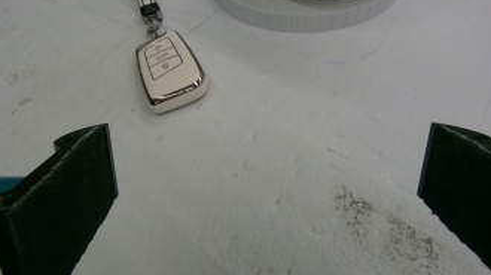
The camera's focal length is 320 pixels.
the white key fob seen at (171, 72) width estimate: 1.5 inches.
